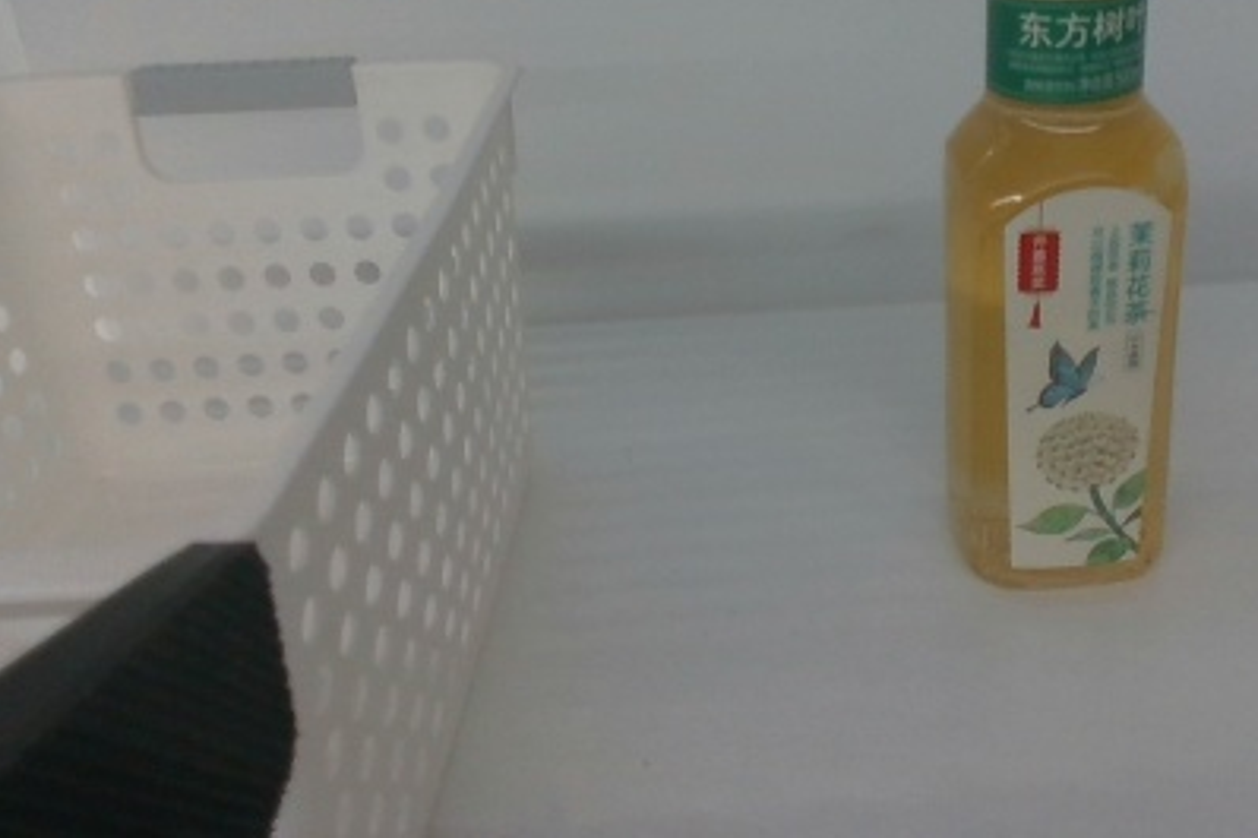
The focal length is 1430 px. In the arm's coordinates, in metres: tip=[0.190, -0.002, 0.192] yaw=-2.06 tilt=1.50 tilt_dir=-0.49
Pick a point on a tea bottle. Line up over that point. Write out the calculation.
Tea bottle: at (1063, 270)
Spot straight below the gripper: below the picture
Gap right in the picture ≈ 0.066 m
Gap up in the picture ≈ 0.237 m
Picture right, in the arm's axes = (cos(yaw), sin(yaw)) = (cos(-2.06), sin(-2.06)) = (-0.470, -0.883)
Picture up, in the arm's axes = (-sin(yaw), cos(yaw)) = (0.883, -0.470)
Move = gap right · picture right + gap up · picture up = 0.066 · (-0.470, -0.883) + 0.237 · (0.883, -0.470) = (0.178, -0.170) m
Goal = tip + move = (0.190, -0.002) + (0.178, -0.170) = (0.368, -0.172) m
Distance to move = √(0.178² + (-0.170)²) = 0.246 m
Already lined up (within 0.02 m)? 0.246 ≥ 0.02, so no
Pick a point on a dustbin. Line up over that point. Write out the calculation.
Dustbin: at (153, 396)
Spot straight below the gripper: below the picture
Gap right in the picture ≈ -0.223 m
Gap up in the picture ≈ 0.332 m
Picture right, in the arm's axes = (cos(yaw), sin(yaw)) = (cos(-2.06), sin(-2.06)) = (-0.470, -0.883)
Picture up, in the arm's axes = (-sin(yaw), cos(yaw)) = (0.883, -0.470)
Move = gap right · picture right + gap up · picture up = -0.223 · (-0.470, -0.883) + 0.332 · (0.883, -0.470) = (0.398, 0.041) m
Goal = tip + move = (0.190, -0.002) + (0.398, 0.041) = (0.588, 0.039) m
Distance to move = √(0.398² + 0.041²) = 0.400 m
Already lined up (within 0.02 m)? 0.400 ≥ 0.02, so no
